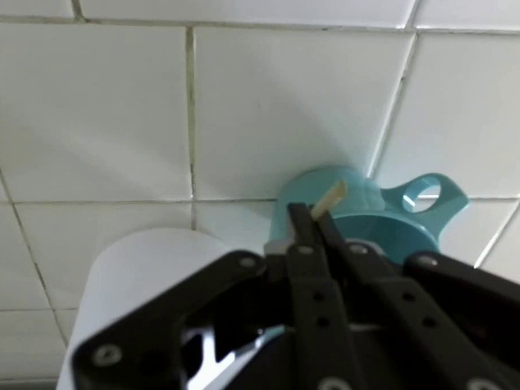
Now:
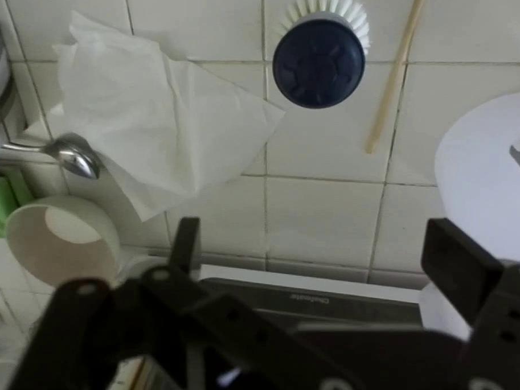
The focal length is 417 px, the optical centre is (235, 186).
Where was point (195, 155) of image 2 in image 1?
out of view
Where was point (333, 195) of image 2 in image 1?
out of view
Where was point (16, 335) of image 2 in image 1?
out of view
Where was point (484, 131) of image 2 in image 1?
[98, 289]
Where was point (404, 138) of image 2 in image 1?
[49, 270]
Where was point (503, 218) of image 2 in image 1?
out of view
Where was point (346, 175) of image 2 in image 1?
[3, 305]
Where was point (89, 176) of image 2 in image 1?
out of view
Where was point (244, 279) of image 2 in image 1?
out of view
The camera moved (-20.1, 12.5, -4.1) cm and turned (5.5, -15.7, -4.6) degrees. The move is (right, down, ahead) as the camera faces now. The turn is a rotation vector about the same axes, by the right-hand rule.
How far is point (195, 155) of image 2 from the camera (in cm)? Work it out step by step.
In image 1: out of view, so can't triangulate
Depth: about 39.8 cm
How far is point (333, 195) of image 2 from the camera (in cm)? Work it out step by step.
In image 1: out of view, so can't triangulate
Depth: about 40.9 cm
